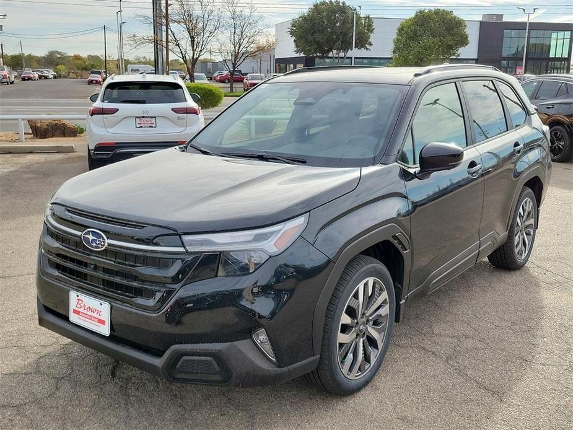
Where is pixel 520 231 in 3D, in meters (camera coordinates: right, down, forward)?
(2.12, 0.15, 5.10)

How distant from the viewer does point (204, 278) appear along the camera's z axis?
251 cm

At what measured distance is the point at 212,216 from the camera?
2.60 metres

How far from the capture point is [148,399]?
304 cm

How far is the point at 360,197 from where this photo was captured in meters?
2.97

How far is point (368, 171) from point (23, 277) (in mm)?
3264

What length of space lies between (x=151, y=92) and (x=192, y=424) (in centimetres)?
701

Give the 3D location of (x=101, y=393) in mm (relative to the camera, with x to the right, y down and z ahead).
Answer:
(-1015, 979, 3086)

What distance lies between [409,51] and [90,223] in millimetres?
59258

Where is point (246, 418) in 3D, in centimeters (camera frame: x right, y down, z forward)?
(-20, 105, 290)

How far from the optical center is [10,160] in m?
10.9

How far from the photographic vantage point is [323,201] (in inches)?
109

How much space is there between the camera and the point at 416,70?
13.3 feet

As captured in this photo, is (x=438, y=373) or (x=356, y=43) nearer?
(x=438, y=373)

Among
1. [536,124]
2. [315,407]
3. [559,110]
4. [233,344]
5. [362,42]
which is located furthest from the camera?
[362,42]

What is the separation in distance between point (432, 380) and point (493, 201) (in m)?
1.66

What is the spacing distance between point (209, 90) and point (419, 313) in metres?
17.2

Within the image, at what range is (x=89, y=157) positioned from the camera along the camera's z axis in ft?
30.1

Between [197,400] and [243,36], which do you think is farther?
[243,36]

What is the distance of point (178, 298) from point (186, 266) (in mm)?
143

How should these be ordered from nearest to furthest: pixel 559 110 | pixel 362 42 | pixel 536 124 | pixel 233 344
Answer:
pixel 233 344 → pixel 536 124 → pixel 559 110 → pixel 362 42

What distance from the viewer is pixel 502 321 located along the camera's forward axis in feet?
13.6
